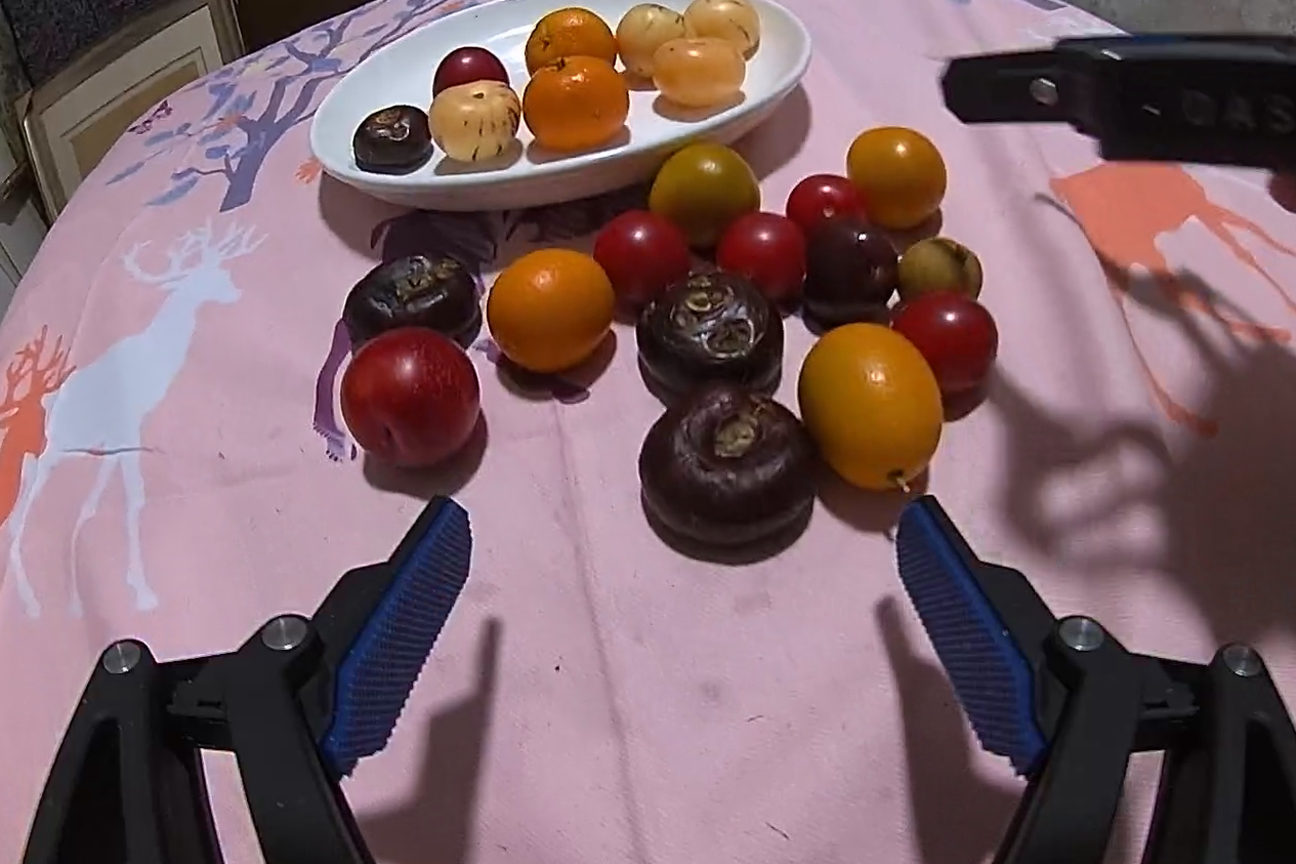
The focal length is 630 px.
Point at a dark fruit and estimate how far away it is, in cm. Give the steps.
Location: (727, 468)
Edges: (639, 464), (813, 464)
Apparent size = 813 − 639 = 174 px
Actual size ≈ 4.1 cm
Distance from the camera = focal length × actual size / apparent size = 630 × 4.1 / 174 = 14.8 cm
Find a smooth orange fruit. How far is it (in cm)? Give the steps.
Location: (550, 301)
Edges: (486, 311), (613, 311)
Apparent size = 613 − 486 = 127 px
Actual size ≈ 3.7 cm
Distance from the camera = focal length × actual size / apparent size = 630 × 3.7 / 127 = 18.4 cm
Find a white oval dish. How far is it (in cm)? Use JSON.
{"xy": [396, 75], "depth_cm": 32.7}
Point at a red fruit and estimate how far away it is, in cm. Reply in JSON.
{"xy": [409, 399], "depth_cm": 14.9}
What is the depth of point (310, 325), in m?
0.214
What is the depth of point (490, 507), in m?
0.158
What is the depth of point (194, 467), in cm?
16.7
